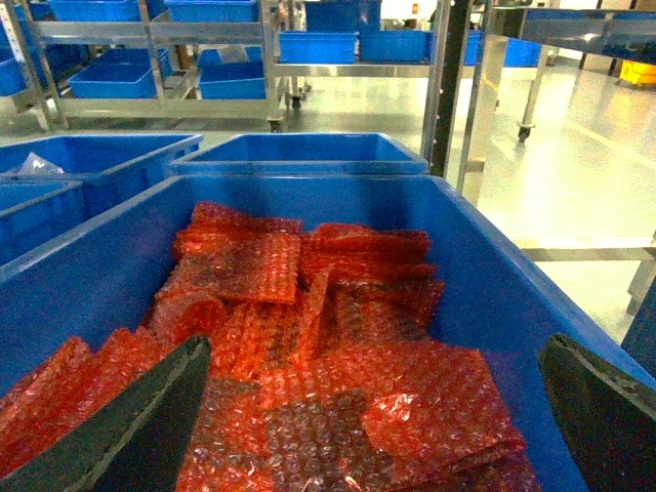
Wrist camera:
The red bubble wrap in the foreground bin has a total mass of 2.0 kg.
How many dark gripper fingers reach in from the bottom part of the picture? Two
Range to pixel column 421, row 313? Around 449 mm.
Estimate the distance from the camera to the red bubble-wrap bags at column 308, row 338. Maybe 322 mm.
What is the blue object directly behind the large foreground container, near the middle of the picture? A blue plastic bin
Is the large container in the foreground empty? No, it holds a pile of red bubble wrap.
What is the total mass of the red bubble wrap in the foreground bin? The red bubble wrap has a total mass of 2.0 kg.
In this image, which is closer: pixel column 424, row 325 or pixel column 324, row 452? Pixel column 324, row 452.
